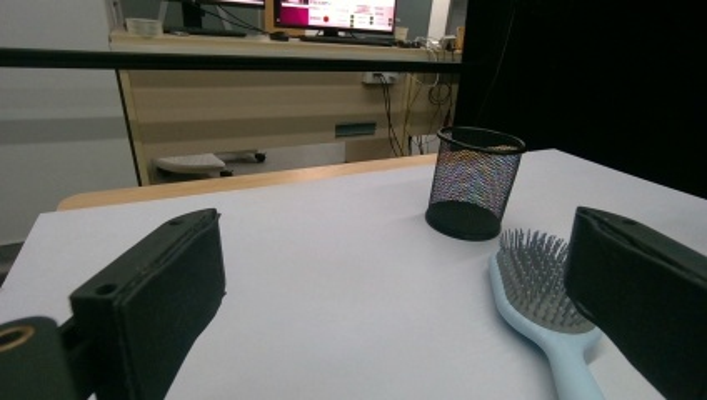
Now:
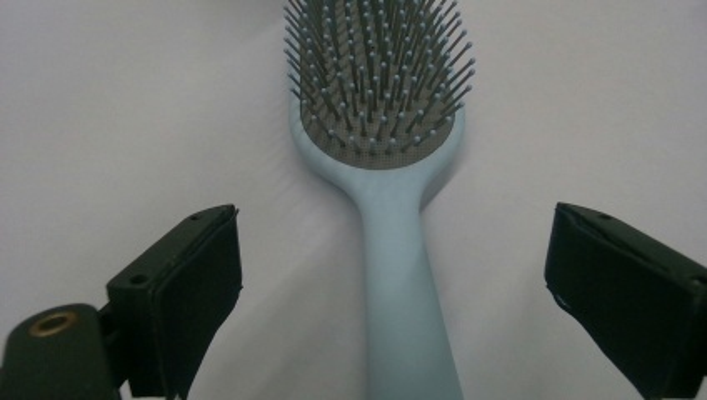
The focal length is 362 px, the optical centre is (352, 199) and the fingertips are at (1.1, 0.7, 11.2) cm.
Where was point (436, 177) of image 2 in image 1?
[589, 348]
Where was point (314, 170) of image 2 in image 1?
[513, 327]
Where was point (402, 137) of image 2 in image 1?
[570, 317]
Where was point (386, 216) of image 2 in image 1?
[566, 354]
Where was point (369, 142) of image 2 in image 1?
[550, 316]
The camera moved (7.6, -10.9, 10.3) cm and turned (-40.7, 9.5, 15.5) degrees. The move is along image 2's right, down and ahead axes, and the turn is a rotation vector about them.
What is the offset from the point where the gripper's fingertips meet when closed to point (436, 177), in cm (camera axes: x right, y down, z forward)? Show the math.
Match in image 1: (589, 348)
Lens distortion: small
Corrected for the turn = (589, 348) rotated by (40.7, -9.5, -15.5) degrees = (509, 22)
Parallax in y = 22 - 177 = -155 px
Pixels from centre = 22 - 199 = -177 px
Depth = (focal length × move down - pixels from centre × move ahead) / parallax = (362 × (-10.9) - (-177) × 10.3) / (-155) = (-3945.8 - (-1823.1)) / (-155) = -2122.7 / (-155) = 13.7 cm
Right of the camera = (x - centre x) × depth / focal length = (436 - 352) × 13.7 / 362 = 3.2 cm
Down from the camera = (y - centre y) × depth / focal length = (177 - 199) × 13.7 / 362 = -0.8 cm
From the fingertips = (right, down, depth) - fingertips = (3.2, -0.8, 13.7) - (1.1, 0.7, 11.2) = (2.1, -1.5, 2.5) cm
Is that point where the fingertips would close? no
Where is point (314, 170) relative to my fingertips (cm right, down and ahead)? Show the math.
Match in image 1: (513, 327)
Lens distortion: small
Corrected for the turn = (513, 327) rotated by (40.7, -9.5, -15.5) degrees = (442, 21)
Parallax in y = 21 - 170 = -149 px
Pixels from centre = 21 - 199 = -178 px
Depth = (focal length × move down - pixels from centre × move ahead) / parallax = (362 × (-10.9) - (-178) × 10.3) / (-149) = (-3945.8 - (-1833.4)) / (-149) = -2112.4 / (-149) = 14.2 cm
Right of the camera = (x - centre x) × depth / focal length = (314 - 352) × 14.2 / 362 = -1.5 cm
Down from the camera = (y - centre y) × depth / focal length = (170 - 199) × 14.2 / 362 = -1.1 cm
From the fingertips = (right, down, depth) - fingertips = (-1.5, -1.1, 14.2) - (1.1, 0.7, 11.2) = (-2.6, -1.8, 3.0) cm
Is that point where the fingertips would close? no
